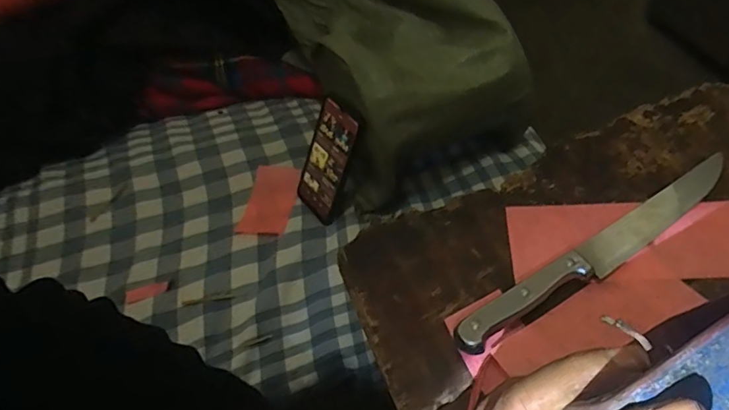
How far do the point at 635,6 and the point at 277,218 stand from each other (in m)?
1.25

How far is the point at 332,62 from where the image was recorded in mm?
587

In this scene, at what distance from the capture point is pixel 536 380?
194 millimetres

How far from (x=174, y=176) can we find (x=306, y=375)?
0.37 meters

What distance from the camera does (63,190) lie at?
2.553 feet

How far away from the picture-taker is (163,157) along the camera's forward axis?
78.5 cm

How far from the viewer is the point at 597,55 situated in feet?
4.43

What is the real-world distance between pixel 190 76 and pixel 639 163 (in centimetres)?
72.3

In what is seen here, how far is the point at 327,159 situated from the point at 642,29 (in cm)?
117.7

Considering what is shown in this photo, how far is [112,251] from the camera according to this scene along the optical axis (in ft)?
2.29

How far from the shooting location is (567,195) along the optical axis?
40.2 cm

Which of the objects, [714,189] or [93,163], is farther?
[93,163]

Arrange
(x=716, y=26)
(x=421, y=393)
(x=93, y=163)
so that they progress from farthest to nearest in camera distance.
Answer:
(x=716, y=26)
(x=93, y=163)
(x=421, y=393)

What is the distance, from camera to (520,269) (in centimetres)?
36.3

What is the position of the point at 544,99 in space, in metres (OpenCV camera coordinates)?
(0.544, -0.318, 1.399)

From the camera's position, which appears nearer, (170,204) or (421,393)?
(421,393)

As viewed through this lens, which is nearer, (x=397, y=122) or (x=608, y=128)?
(x=608, y=128)

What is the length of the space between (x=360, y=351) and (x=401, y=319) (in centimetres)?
23.6

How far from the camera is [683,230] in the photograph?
35.8cm

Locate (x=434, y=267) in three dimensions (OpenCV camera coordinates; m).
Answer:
(0.056, 0.049, 0.380)

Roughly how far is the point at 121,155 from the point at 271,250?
1.077 feet

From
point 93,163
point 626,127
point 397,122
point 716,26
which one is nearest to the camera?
point 626,127

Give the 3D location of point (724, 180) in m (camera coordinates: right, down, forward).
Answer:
(0.311, -0.020, 0.381)
